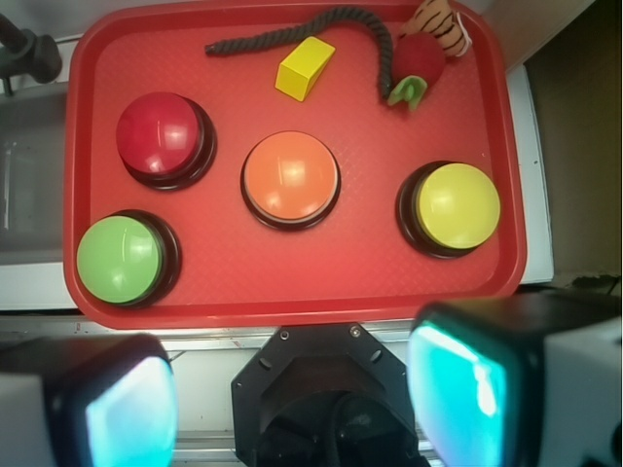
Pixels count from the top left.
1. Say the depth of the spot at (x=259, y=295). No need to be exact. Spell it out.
two hundred eighty-six millimetres
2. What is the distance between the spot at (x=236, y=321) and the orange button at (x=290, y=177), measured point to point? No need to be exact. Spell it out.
one hundred twenty-eight millimetres
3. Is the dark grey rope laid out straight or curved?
Curved at one end
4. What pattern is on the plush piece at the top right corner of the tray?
Dark stripes on orange-tan
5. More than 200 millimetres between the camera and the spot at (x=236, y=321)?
yes
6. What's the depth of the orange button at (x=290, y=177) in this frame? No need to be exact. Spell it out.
two hundred fifty-seven millimetres
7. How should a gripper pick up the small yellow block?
Grip it gently by opposite sides
